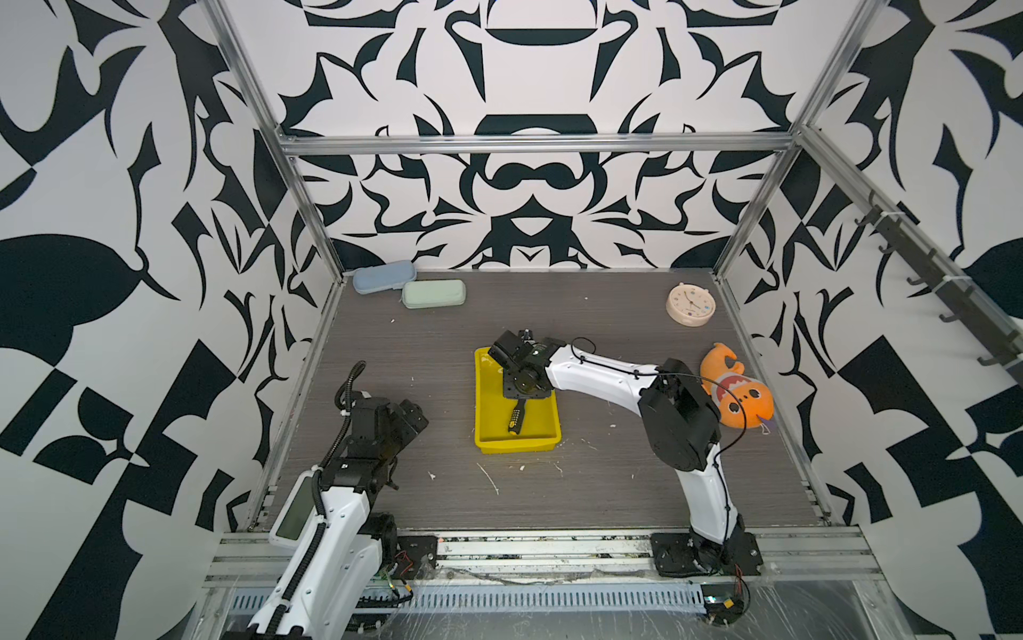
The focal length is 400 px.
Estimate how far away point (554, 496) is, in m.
0.82
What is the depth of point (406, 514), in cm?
81.3
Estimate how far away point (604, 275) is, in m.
1.27
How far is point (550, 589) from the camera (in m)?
0.72
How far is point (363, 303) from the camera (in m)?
1.18
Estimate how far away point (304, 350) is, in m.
1.11
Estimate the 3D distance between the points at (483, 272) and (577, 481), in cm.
67.9
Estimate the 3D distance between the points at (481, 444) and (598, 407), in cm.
29.9
